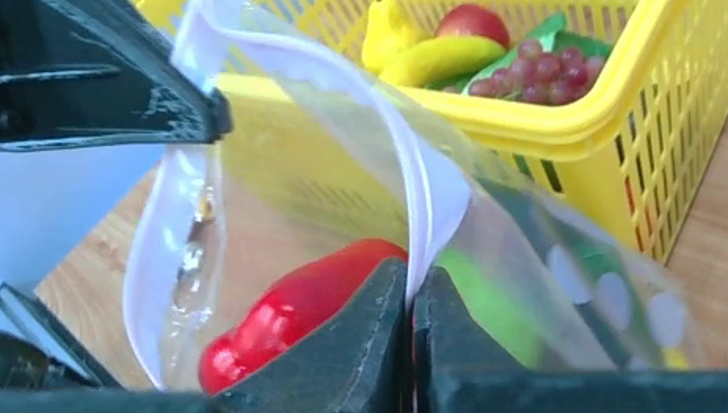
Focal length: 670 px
point (61, 204) distance to camera (centimeters): 86.0
point (113, 25) z-depth (centimeters): 21.9
point (441, 77) range from camera (centimeters): 55.9
which nearer point (120, 332) or point (636, 142): point (636, 142)
point (474, 126) z distance from camera (centimeters): 28.9
direct distance point (636, 142)–point (120, 332) (centimeters): 54.8
point (21, 95) → point (61, 204) length (centimeters): 67.4
measured depth of point (21, 95) (centimeters): 23.6
